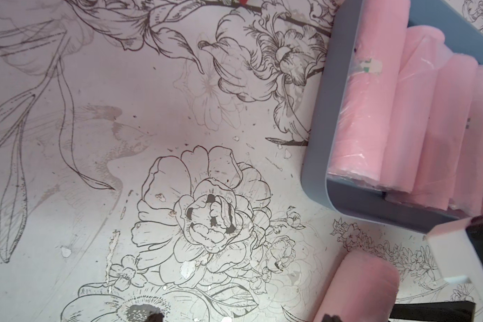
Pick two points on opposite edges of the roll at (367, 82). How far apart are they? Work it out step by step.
True size ≈ 3.7 cm
Opposite edges: (348, 78), (395, 88)
Size in pixels = √((395 - 348)² + (88 - 78)²) = 48 px
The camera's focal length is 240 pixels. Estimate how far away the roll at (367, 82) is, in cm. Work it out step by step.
Distance = focal length · true size / size in pixels = 240 · 3.7 / 48 = 18.5 cm
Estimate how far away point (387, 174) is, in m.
0.184
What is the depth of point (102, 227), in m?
0.159
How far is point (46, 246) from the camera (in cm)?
14.9
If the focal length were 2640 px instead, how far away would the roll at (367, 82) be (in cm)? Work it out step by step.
Distance = focal length · true size / size in pixels = 2640 · 3.7 / 48 = 203.5 cm
